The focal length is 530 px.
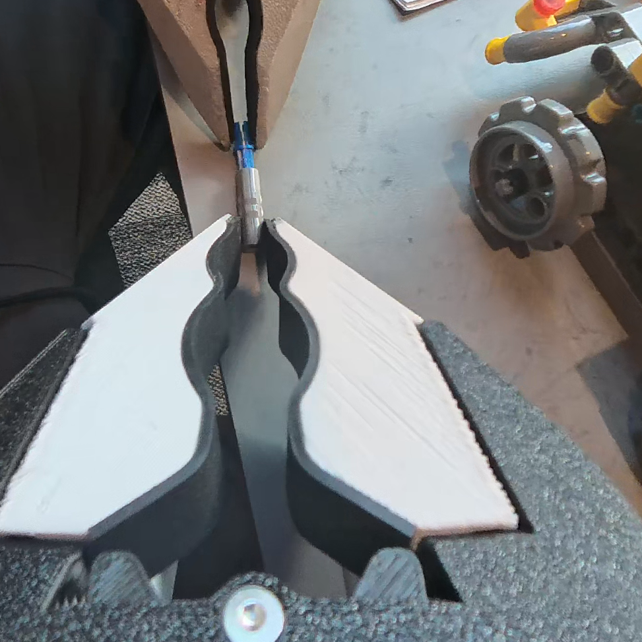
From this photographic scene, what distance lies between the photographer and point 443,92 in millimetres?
171

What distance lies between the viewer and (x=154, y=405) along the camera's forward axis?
79 millimetres

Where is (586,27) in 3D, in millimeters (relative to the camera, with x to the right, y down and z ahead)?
(68, -78, 143)

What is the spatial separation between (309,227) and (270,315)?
0.095 feet

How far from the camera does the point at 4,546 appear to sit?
0.060 m

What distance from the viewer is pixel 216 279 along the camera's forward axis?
0.349 feet

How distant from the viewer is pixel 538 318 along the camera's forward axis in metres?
0.158

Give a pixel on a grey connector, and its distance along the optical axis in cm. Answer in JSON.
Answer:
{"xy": [249, 196], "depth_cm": 14.6}

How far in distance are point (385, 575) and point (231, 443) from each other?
0.290 feet

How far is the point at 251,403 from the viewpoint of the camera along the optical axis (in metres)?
0.141

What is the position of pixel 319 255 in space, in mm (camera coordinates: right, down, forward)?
(-1, -15, 117)

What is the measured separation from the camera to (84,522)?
63 mm

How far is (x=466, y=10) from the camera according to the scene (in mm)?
180

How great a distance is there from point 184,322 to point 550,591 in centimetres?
6.5
